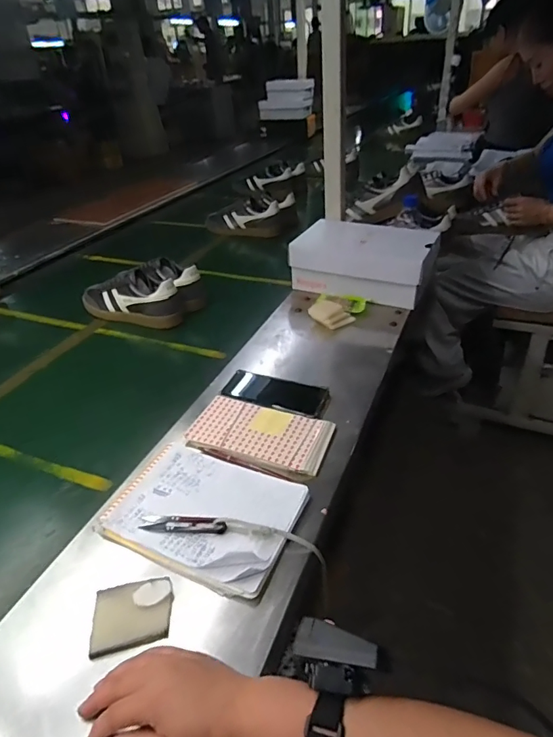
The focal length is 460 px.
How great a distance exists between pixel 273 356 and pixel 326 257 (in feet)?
1.017

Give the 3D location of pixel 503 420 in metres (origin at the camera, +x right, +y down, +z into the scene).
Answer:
(0.777, 0.177, 1.574)

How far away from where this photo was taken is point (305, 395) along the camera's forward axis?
0.743 m

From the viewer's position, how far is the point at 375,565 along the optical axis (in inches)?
45.75

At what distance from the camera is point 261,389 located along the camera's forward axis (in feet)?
2.537

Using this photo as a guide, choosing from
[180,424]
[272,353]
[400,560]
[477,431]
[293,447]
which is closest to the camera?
[293,447]

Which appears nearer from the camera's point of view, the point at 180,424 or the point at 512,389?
the point at 180,424

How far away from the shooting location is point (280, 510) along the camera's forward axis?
54.5 centimetres

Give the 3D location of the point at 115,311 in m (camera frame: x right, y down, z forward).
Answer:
(-0.354, -0.125, 1.014)

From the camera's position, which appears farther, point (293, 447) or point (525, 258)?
point (525, 258)

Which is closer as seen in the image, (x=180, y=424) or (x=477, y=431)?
(x=180, y=424)

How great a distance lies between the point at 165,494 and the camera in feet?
1.895

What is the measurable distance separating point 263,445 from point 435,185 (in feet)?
3.924

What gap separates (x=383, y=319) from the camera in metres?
0.926

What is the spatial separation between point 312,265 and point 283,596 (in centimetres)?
70.6

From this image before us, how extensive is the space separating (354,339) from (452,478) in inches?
29.54

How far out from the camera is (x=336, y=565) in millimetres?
1151

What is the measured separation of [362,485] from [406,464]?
183 mm

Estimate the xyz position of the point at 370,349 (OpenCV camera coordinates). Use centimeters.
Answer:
(17.4, -3.6, 84.8)

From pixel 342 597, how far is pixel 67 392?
31.18 inches

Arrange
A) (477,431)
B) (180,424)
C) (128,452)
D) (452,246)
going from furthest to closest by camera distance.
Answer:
(477,431)
(452,246)
(128,452)
(180,424)

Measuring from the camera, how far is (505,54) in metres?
2.007

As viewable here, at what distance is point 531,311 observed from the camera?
133.8cm
